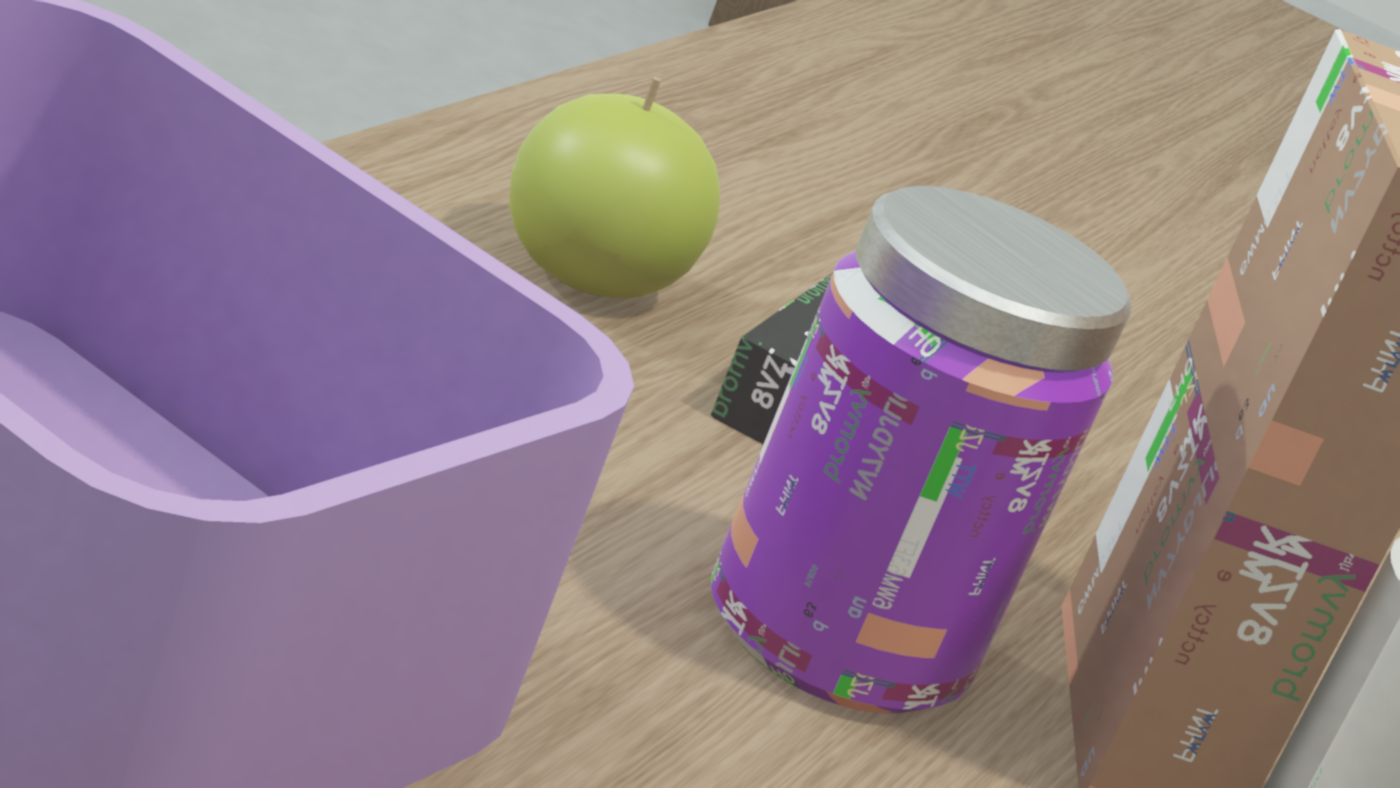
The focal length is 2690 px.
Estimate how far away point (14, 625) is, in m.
0.477
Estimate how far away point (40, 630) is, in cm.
47.4
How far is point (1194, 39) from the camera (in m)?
1.309
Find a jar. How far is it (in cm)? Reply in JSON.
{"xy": [919, 450], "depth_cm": 61.6}
